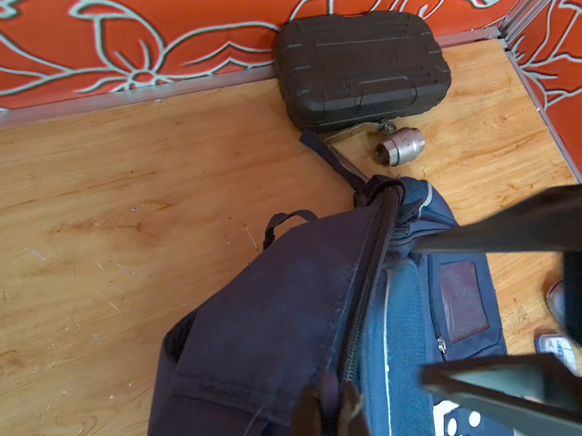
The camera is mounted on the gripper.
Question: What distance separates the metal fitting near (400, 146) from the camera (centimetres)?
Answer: Close to 47.0 cm.

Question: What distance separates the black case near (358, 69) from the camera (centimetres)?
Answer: Close to 45.5 cm.

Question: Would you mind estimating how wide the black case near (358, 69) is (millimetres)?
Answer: Probably around 143 mm.

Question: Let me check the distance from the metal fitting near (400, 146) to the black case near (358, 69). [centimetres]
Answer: Roughly 11.4 cm.

